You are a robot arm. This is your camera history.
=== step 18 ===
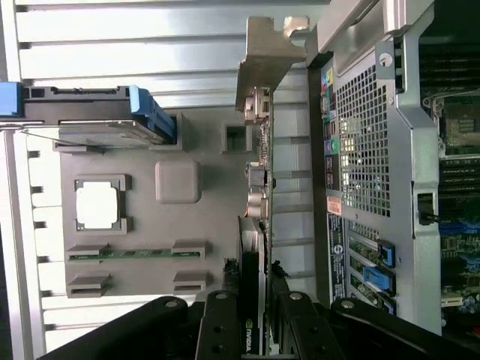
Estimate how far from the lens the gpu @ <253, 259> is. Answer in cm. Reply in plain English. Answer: Maybe 13.3 centimeters.
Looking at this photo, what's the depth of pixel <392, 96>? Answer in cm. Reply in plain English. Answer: 19.6 centimeters from the camera.
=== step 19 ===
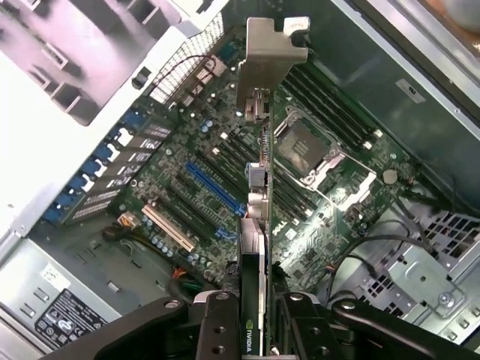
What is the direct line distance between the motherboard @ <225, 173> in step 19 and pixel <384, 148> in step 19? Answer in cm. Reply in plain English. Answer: Close to 21.5 centimeters.
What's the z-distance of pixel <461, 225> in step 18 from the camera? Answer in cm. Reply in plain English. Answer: Its depth is about 33.8 centimeters.
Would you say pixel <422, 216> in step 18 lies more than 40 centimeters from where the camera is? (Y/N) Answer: N
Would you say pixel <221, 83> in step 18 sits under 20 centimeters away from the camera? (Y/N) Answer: N
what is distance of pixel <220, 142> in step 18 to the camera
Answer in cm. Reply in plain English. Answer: Pixel <220, 142> in step 18 sits about 33.7 centimeters away.
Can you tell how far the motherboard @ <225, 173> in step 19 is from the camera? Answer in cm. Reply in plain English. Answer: The depth is 39.8 centimeters.
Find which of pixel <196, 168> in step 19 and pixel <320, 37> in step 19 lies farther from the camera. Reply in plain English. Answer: Looks like pixel <196, 168> in step 19.
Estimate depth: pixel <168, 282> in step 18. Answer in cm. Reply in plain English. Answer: 33.6 centimeters from the camera.
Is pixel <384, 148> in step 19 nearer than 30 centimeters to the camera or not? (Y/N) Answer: N
